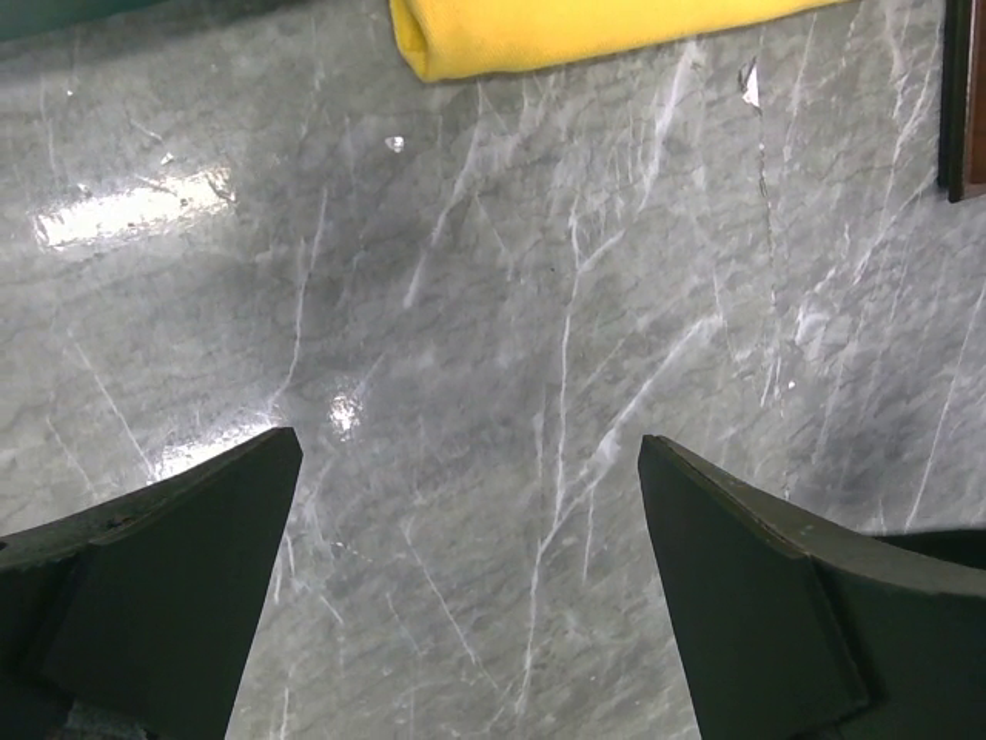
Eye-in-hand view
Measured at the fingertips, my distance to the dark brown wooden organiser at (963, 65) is 35 centimeters.
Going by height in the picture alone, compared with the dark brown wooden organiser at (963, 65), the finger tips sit lower.
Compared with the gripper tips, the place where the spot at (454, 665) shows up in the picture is lower.
